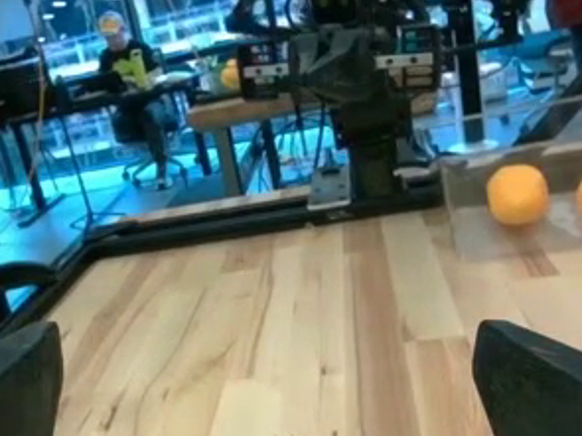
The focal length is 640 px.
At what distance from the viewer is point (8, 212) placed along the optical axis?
446.4 cm

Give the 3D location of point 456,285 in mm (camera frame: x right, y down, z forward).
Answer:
(138, 58, 564)

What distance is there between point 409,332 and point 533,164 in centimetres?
19.7

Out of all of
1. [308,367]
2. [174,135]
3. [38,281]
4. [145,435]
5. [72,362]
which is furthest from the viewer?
[174,135]

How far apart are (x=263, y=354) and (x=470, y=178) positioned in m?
0.243

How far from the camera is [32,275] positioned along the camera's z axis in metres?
0.693

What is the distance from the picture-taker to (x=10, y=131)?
427.5 centimetres

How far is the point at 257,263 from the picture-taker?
2.268 feet

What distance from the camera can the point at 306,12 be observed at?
0.611m

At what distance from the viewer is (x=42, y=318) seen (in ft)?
2.134

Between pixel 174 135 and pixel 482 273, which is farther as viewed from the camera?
pixel 174 135

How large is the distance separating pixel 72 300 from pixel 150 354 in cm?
19.5

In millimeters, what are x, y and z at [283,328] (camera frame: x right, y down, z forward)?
(-9, 94, 540)

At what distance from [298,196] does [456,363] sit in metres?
0.430

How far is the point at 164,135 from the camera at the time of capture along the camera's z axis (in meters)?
4.282

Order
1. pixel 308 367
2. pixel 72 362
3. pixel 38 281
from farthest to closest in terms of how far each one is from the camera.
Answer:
1. pixel 38 281
2. pixel 72 362
3. pixel 308 367

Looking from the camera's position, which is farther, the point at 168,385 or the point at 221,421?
the point at 168,385

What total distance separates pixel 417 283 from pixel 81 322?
32.5cm

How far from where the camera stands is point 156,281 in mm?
691

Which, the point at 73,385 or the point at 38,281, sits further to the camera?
the point at 38,281

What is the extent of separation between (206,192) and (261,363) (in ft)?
6.675

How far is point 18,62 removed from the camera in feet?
13.165

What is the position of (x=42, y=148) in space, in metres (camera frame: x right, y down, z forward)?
(-1.764, -0.489, 4.356)
